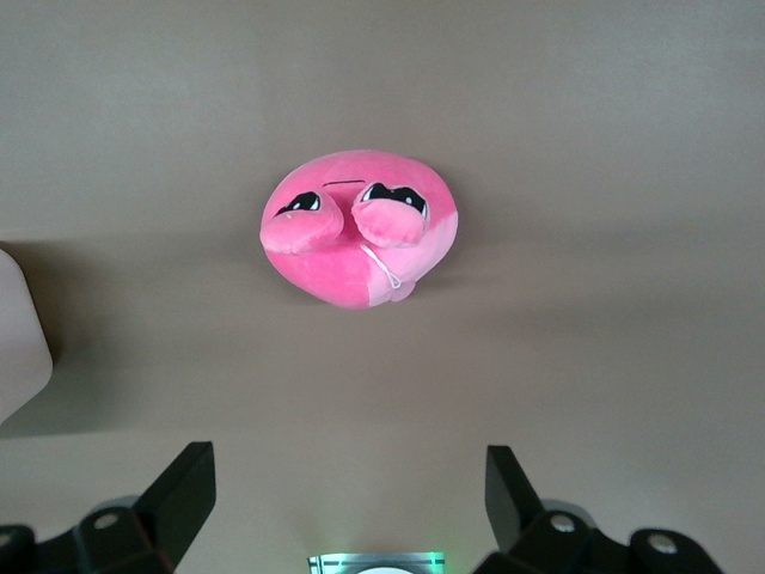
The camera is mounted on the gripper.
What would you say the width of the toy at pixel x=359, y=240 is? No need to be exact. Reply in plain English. The span of the toy at pixel x=359, y=240 from edge to edge is 15 cm.
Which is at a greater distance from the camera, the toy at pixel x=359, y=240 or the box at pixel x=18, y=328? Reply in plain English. Between the toy at pixel x=359, y=240 and the box at pixel x=18, y=328, the more distant from the lens is the box.
